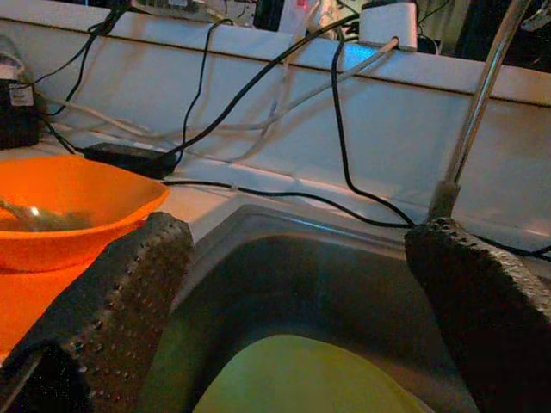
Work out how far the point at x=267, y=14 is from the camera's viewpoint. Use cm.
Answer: Roughly 53.1 cm.
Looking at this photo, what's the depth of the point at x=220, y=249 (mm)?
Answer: Roughly 394 mm.
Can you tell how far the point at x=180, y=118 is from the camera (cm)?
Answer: Roughly 55.5 cm.
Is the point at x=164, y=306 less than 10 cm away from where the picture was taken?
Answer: Yes.
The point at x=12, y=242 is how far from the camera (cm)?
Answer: Roughly 22.7 cm.
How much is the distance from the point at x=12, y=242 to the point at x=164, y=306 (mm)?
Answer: Roughly 211 mm.
